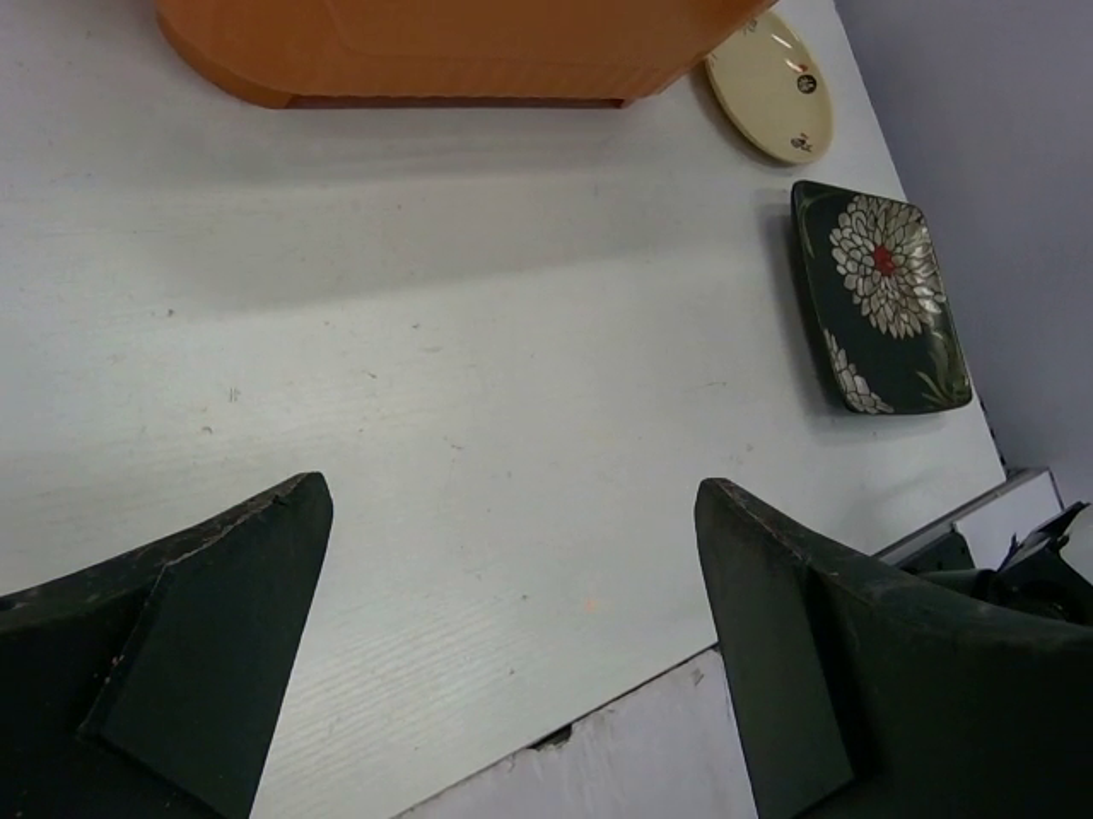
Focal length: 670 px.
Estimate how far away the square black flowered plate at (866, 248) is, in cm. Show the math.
Actual size ~ 19.4 cm
Edge pixels: (849, 189), (910, 413)
Apparent size = sqrt((910 - 849)**2 + (413 - 189)**2) = 232 px
Distance = focal length * actual size / apparent size = 670 * 19.4 / 232 = 56.0 cm
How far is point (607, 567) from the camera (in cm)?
38.3
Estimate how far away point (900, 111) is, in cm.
69.6
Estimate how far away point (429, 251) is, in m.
0.371
